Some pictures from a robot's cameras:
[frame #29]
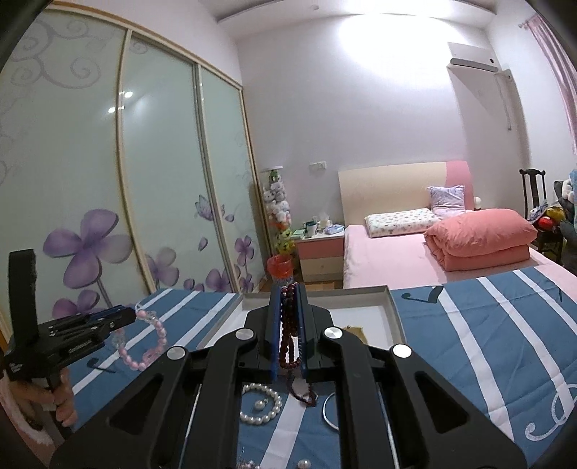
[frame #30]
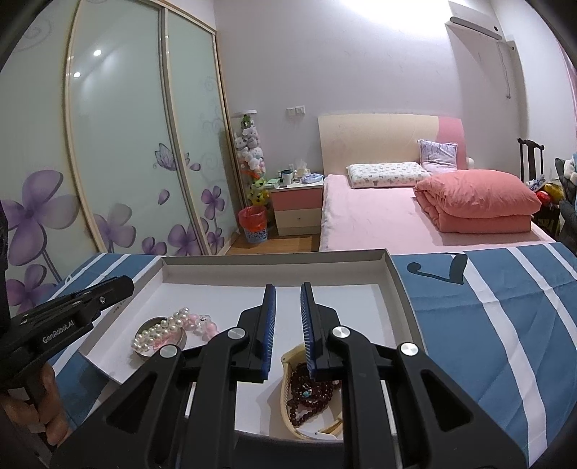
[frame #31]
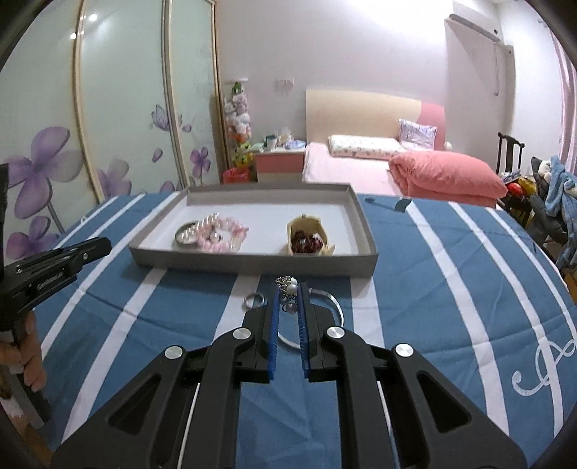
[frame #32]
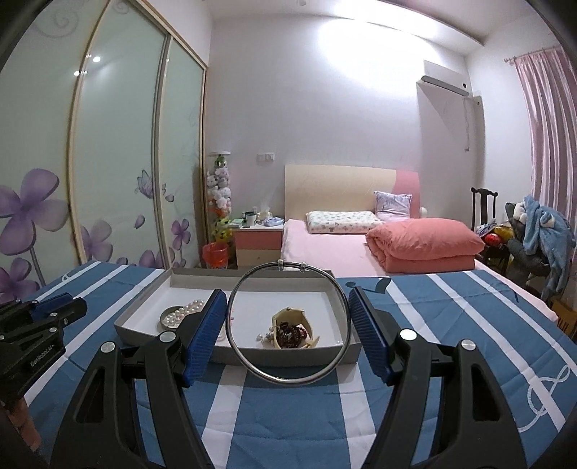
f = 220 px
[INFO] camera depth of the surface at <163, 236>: 1494 mm.
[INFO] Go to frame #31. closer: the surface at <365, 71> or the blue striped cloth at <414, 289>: The blue striped cloth at <414, 289>.
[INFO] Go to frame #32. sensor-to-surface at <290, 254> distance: 1418 mm.
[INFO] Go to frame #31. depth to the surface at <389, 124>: 1815 mm.
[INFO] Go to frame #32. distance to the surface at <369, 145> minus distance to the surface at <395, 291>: 1707 mm.
